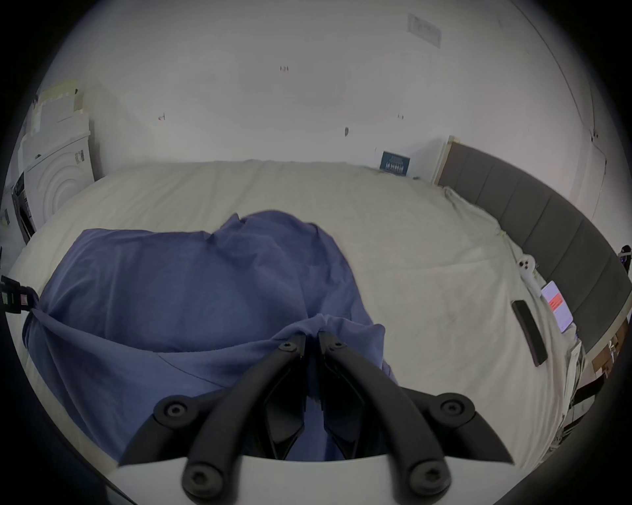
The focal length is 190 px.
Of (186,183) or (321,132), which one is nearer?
(186,183)

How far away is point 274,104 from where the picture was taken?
664 millimetres

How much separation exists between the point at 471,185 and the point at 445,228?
490mm

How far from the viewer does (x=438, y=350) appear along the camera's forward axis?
176 mm

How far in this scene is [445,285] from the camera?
26.0 centimetres

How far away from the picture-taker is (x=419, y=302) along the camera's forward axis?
0.229 m

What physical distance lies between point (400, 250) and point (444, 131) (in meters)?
1.020

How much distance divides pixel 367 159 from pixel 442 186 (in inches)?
17.45

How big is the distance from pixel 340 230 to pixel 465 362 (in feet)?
0.954

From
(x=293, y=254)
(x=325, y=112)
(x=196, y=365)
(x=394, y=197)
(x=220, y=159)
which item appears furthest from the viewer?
(x=220, y=159)

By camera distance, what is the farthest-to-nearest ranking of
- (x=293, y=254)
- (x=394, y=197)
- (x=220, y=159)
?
1. (x=220, y=159)
2. (x=394, y=197)
3. (x=293, y=254)

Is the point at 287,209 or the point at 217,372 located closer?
the point at 217,372

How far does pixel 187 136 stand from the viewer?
67.2cm

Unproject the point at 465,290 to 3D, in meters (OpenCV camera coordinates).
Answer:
(0.260, 0.064, 0.256)

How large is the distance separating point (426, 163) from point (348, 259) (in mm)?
1020

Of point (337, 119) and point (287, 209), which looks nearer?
point (287, 209)

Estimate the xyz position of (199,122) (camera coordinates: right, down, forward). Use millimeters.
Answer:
(-564, -635, 645)

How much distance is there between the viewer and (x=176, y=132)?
646 millimetres

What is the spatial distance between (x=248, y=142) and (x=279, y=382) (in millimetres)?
958

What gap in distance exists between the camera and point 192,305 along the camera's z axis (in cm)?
16.7

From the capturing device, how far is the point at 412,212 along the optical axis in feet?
1.494

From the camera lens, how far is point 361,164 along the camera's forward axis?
2.926 feet

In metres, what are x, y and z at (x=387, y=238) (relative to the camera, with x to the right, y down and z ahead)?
(0.136, -0.028, 0.338)
